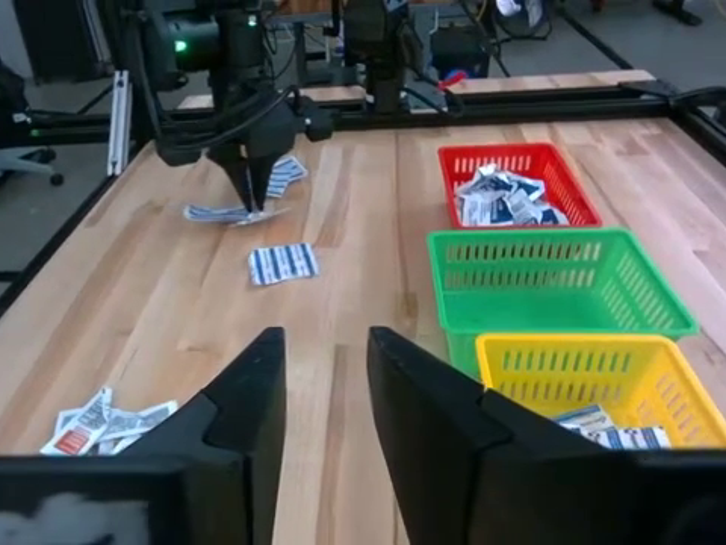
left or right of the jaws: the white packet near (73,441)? Left
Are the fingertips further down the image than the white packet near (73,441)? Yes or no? No
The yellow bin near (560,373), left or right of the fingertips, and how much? 6.3 in to the right
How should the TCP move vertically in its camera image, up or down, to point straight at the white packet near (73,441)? Down
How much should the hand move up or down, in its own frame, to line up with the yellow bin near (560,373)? 4.5 in down
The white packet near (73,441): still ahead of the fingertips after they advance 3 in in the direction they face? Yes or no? Yes
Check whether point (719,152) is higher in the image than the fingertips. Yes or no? Yes
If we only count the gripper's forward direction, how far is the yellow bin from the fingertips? 6.8 in
